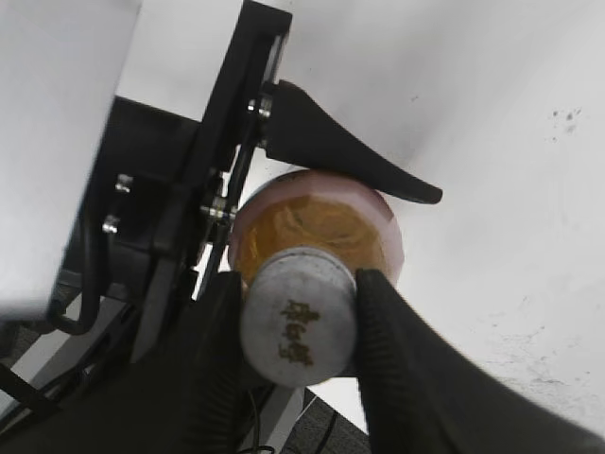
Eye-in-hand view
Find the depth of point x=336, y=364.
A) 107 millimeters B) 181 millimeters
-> A
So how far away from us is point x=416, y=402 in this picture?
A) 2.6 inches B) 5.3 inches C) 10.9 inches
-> A
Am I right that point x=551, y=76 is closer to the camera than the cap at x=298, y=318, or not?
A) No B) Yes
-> A
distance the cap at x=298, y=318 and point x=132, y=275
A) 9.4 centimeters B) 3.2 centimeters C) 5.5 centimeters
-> C
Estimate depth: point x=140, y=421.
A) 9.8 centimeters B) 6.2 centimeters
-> B
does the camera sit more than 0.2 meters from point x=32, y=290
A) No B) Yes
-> A
